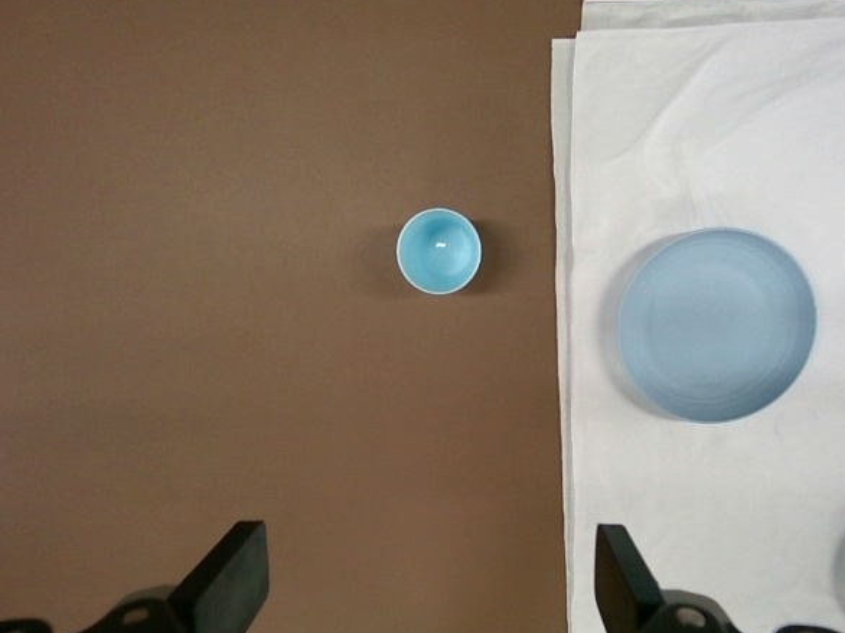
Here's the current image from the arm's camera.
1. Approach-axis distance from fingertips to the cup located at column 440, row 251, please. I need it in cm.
about 42.1 cm
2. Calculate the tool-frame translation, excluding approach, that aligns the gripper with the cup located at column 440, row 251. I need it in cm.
left: 1.6 cm, up: 12.1 cm
